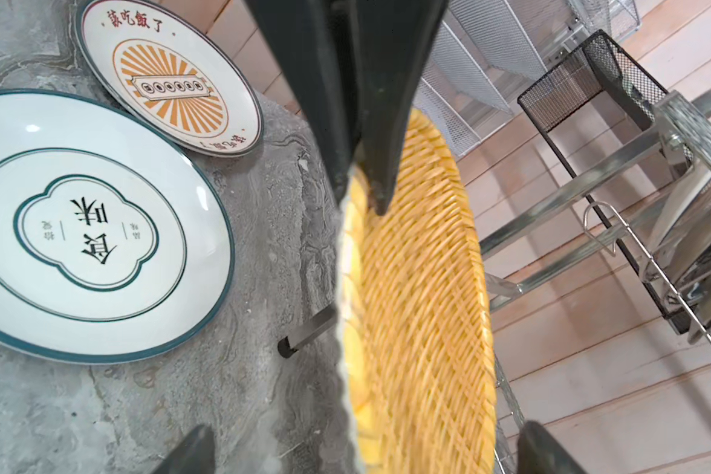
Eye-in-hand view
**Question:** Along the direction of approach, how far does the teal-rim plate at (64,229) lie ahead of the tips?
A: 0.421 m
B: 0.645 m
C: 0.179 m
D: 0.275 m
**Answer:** C

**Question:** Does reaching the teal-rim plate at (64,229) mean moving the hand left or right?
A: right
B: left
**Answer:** B

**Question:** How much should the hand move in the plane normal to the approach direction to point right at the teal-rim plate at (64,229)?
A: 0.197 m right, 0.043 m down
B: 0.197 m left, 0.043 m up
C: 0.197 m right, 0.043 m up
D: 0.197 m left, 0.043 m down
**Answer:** D

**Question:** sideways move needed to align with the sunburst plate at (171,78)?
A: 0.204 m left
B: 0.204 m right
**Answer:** A

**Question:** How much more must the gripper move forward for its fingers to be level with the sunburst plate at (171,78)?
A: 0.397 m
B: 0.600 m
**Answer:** A

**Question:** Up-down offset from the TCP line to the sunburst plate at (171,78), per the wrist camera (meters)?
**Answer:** 0.012 m up

